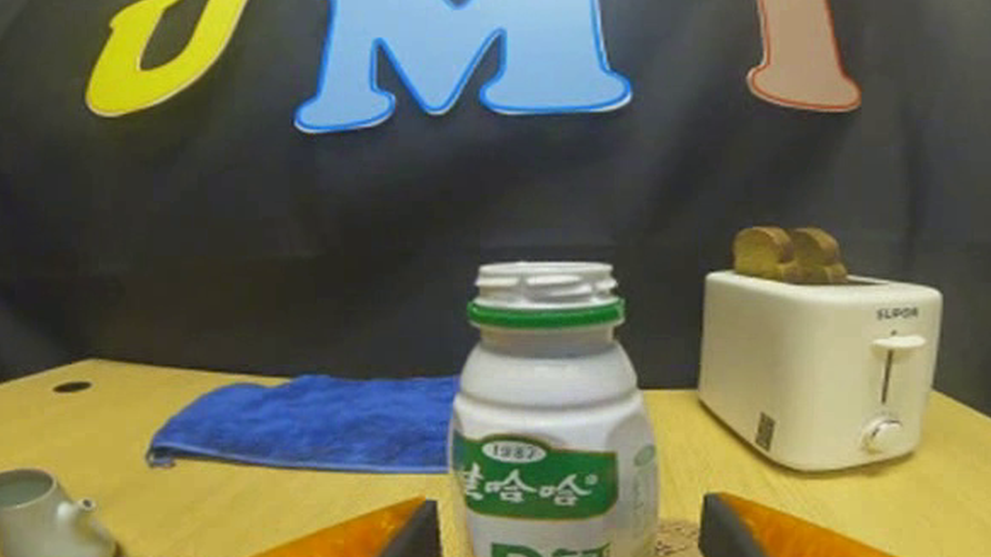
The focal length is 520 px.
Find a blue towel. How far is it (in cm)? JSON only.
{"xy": [319, 421], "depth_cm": 37.6}
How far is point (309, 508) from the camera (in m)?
0.275
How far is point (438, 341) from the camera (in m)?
0.526
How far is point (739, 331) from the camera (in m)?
0.373
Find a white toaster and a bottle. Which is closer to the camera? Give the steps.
White toaster: at (818, 350), depth ≈ 29.0 cm
Bottle: at (554, 435), depth ≈ 12.7 cm
Comparison: 12.7 < 29.0
Answer: bottle
